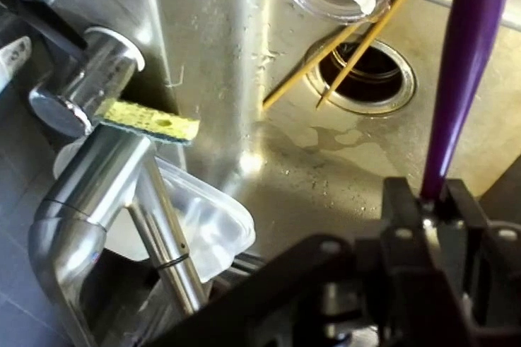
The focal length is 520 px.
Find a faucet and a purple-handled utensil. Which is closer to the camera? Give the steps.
Faucet: pixel (73, 220), depth ≈ 39.6 cm
Purple-handled utensil: pixel (475, 25), depth ≈ 13.0 cm
Depths: 13.0 < 39.6
Answer: purple-handled utensil
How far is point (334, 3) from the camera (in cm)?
44.3
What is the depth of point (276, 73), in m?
0.56
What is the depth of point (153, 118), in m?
0.38
